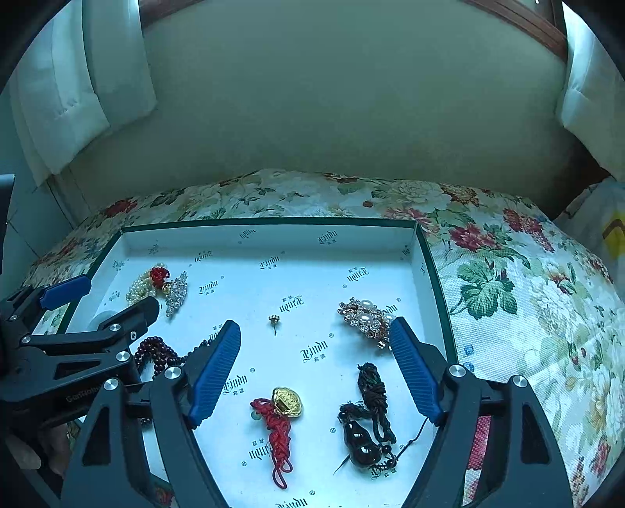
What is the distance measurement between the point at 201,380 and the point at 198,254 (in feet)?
0.594

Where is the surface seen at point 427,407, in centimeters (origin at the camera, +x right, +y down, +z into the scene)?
(4.0, 5.2, 6.7)

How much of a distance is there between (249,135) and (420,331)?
388 mm

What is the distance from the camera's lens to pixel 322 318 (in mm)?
171

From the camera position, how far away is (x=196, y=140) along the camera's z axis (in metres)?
0.361

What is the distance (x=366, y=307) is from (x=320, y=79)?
342 millimetres

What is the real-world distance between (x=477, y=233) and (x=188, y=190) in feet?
1.499

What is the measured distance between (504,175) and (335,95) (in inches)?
15.07

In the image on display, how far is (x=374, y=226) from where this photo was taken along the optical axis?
194 mm

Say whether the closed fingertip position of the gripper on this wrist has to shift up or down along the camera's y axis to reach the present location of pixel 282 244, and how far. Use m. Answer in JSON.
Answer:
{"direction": "up", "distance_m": 0.052}

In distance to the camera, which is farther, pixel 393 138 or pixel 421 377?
pixel 393 138

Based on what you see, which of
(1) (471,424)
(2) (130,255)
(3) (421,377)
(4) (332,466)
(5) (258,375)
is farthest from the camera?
(2) (130,255)

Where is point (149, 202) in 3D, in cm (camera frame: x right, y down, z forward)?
(-31.3, -11.2, 36.5)

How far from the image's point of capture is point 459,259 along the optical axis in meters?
0.205

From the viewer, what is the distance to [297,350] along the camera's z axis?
0.155 meters

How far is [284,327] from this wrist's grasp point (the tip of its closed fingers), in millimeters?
47

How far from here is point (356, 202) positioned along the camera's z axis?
0.292m

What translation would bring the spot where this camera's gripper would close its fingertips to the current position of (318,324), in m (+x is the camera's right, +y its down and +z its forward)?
(0.002, 0.008, 0.039)

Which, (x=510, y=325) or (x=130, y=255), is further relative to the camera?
(x=130, y=255)

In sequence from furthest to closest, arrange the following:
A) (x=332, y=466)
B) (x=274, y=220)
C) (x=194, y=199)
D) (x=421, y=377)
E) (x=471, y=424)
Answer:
1. (x=194, y=199)
2. (x=274, y=220)
3. (x=332, y=466)
4. (x=421, y=377)
5. (x=471, y=424)

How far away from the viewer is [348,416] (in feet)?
0.382

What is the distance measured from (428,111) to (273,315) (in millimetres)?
393

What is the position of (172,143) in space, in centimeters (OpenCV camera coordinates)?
(-27.3, -22.6, 35.8)

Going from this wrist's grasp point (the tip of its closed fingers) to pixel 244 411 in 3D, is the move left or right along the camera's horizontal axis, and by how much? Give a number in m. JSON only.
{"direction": "left", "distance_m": 0.046}

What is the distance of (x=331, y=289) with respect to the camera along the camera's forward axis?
0.188 m

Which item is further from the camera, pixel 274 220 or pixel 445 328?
pixel 274 220

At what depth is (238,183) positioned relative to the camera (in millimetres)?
327
